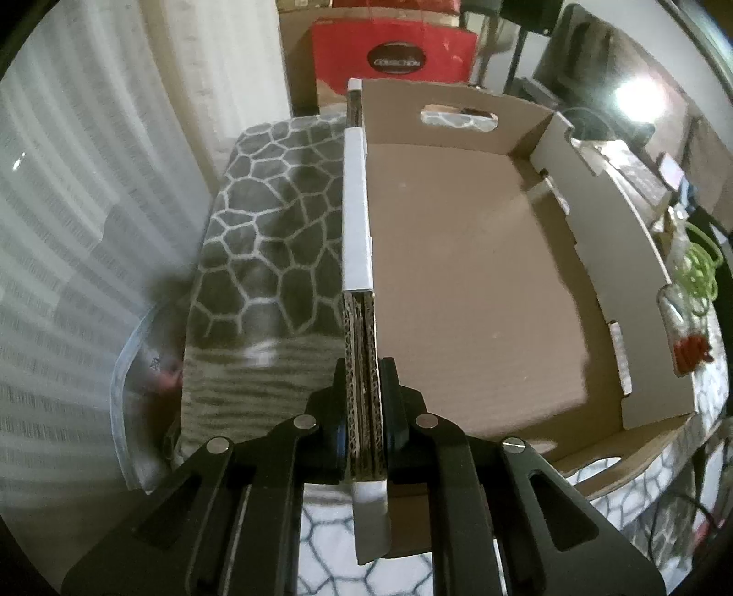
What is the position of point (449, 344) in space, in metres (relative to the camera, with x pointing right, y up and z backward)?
(0.046, -0.028, -0.146)

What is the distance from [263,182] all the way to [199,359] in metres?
0.141

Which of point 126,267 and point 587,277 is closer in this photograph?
point 587,277

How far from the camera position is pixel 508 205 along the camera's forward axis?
19.1 cm

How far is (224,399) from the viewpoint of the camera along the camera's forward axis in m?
0.134

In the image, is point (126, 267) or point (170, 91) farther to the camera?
point (126, 267)

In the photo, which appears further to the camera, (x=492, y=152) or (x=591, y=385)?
(x=492, y=152)

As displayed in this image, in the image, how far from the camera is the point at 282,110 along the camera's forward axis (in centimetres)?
32.5

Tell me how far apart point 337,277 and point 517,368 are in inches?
4.67

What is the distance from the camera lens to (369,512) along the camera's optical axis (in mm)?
62

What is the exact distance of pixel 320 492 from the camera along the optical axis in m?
0.114

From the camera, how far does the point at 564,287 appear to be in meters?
0.160

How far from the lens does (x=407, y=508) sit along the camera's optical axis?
10.4 cm

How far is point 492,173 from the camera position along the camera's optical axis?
20.7 centimetres

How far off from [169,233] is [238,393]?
0.296 meters

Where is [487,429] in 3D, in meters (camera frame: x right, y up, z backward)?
(0.066, -0.073, -0.127)

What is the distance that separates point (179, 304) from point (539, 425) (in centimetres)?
47.5

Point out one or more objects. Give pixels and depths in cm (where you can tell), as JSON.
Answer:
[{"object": "curtain", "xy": [92, 229]}, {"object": "empty open cardboard box", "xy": [458, 275], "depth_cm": 16.2}]
